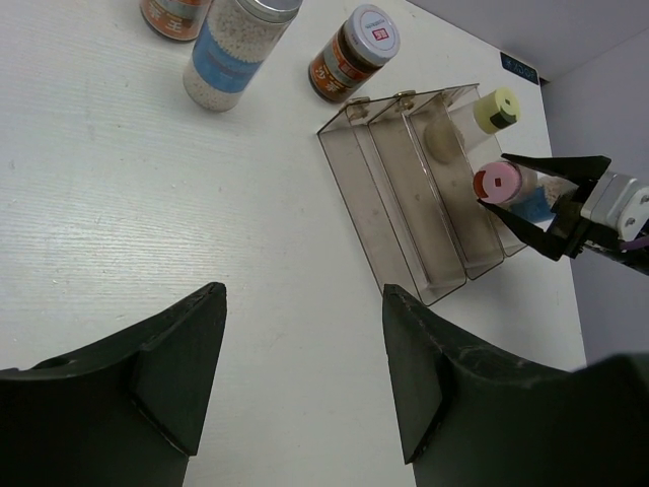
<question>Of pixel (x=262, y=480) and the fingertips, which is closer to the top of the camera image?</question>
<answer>the fingertips</answer>
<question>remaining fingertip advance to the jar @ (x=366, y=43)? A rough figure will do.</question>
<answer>about 13in</answer>
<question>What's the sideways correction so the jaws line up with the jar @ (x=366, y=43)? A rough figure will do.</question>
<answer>right: 2in</answer>
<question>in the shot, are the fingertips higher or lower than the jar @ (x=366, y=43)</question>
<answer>lower</answer>
